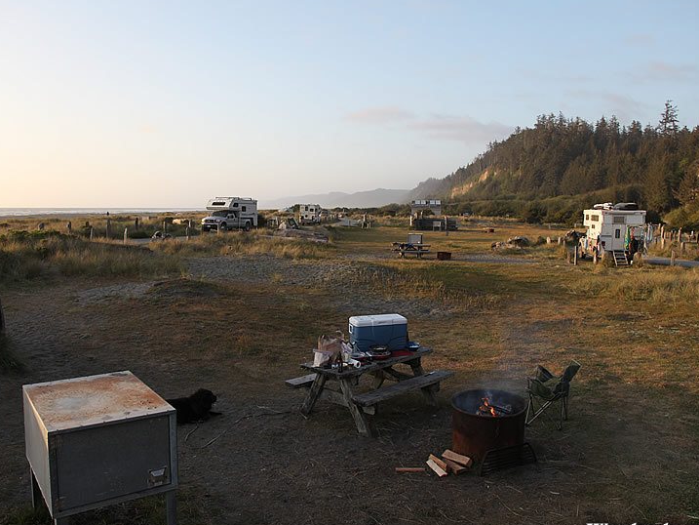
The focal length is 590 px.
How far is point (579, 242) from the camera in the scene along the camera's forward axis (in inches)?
1216

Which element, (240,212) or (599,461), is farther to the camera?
(240,212)

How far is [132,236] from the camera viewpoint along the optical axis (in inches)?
1468

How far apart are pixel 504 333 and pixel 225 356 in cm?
551

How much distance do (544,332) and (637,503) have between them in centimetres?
722

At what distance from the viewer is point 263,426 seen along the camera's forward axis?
670 centimetres

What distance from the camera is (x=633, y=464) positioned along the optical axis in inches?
222

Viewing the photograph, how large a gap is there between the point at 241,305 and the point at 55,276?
762 centimetres

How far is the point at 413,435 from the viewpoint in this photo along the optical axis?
21.3 ft

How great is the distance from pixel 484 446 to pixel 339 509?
5.07ft

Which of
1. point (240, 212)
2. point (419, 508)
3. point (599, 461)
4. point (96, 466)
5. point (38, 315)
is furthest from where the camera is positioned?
point (240, 212)

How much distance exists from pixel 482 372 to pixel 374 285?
27.5 ft

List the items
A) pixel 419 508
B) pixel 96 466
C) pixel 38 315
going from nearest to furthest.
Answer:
pixel 96 466
pixel 419 508
pixel 38 315

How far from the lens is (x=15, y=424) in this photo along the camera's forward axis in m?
6.60

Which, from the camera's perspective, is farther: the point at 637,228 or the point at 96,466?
the point at 637,228

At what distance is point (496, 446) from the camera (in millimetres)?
5534

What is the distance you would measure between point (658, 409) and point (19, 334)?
10585 mm

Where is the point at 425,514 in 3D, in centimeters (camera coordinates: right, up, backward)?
(60, -201, -473)

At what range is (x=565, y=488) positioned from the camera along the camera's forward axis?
5.18 meters

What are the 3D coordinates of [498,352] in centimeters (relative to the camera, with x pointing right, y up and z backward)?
(256, -155, -1017)

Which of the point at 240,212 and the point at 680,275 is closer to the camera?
the point at 680,275

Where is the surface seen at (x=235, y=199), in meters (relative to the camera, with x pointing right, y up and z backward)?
(-8.77, 4.83, -44.86)

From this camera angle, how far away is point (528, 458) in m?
5.71
